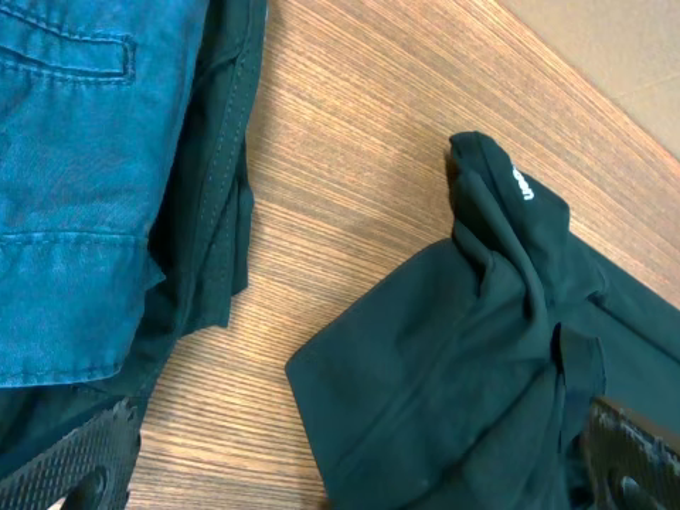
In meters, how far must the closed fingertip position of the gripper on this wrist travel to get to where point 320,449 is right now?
0.16

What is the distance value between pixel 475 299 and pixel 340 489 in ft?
0.43

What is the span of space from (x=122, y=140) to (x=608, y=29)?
384mm

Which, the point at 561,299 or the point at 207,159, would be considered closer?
the point at 207,159

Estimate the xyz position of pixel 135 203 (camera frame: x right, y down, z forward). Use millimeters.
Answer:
(-60, -15, 138)

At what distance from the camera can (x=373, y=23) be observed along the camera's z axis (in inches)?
12.06

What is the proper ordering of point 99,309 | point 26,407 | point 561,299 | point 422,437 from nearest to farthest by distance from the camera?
point 99,309 → point 26,407 → point 422,437 → point 561,299

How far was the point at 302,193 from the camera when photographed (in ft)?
0.88

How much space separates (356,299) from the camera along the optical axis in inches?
10.83

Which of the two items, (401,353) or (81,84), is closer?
(81,84)

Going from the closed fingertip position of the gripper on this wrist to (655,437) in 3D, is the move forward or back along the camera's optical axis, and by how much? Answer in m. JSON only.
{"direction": "back", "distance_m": 0.024}

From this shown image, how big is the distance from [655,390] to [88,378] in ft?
1.50

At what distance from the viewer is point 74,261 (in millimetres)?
128

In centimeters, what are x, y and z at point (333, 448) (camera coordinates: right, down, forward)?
(-0.3, 10.2, 24.3)

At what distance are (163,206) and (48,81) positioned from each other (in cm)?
5.5

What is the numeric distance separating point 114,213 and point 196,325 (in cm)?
8.3

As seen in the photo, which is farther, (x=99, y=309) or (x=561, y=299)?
(x=561, y=299)

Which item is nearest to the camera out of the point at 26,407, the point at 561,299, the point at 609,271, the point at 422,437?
the point at 26,407

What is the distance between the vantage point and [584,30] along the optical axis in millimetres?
366

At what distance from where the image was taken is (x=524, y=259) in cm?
28.0

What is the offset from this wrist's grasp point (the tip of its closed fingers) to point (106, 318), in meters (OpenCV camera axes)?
(-0.069, -0.016, 0.036)

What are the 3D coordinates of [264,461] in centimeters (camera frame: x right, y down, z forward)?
(-3.9, 10.7, 23.9)

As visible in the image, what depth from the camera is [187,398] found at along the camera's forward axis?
0.742 feet

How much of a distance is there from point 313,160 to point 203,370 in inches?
5.18

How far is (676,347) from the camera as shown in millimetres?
408

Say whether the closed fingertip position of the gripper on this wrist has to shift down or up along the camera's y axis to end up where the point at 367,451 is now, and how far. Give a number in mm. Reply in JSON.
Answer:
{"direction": "down", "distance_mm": 71}

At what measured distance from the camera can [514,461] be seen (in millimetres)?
261
